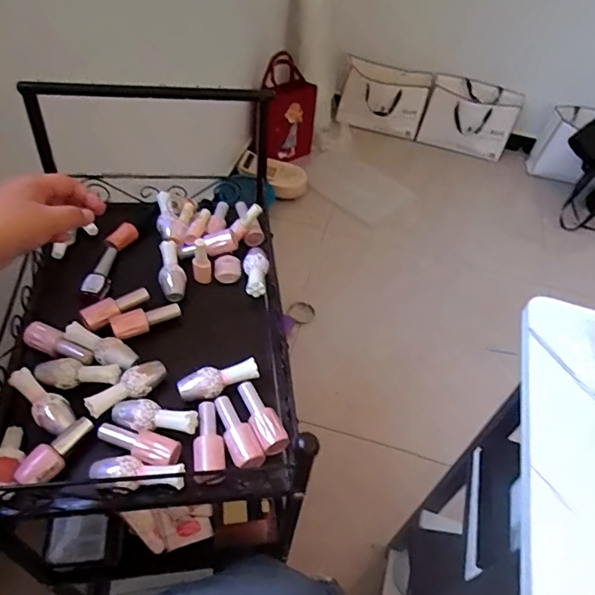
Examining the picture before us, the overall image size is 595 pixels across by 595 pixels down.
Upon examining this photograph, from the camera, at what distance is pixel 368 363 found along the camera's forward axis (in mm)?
1355

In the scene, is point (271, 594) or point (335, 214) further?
point (335, 214)

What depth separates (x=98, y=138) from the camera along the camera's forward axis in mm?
683

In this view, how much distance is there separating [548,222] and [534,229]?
0.246ft

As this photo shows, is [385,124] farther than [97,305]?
Yes

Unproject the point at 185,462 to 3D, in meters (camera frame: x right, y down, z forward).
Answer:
(-0.112, 0.165, 0.484)

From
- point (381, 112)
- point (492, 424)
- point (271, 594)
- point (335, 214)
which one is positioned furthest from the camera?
point (381, 112)

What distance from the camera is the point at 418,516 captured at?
34.12 inches

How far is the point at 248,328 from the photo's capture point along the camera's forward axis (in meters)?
0.689

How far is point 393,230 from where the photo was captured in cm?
180.6

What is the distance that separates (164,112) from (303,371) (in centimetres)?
86.7

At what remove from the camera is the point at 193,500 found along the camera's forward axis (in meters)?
0.490

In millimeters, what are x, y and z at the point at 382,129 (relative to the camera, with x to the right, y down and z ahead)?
(373, -736, 2168)

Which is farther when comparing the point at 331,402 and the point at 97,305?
the point at 331,402

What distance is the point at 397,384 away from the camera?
1.356 metres

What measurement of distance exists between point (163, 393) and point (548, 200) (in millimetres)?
1957

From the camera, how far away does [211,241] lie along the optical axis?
0.682m

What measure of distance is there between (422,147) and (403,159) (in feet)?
0.345

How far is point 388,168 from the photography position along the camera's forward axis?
2.151 m

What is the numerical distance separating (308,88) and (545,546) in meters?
1.802

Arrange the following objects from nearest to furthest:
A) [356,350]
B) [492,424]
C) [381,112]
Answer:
1. [492,424]
2. [356,350]
3. [381,112]

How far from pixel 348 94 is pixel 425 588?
1.851 m

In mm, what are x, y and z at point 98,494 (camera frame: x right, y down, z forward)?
(-195, 193, 473)
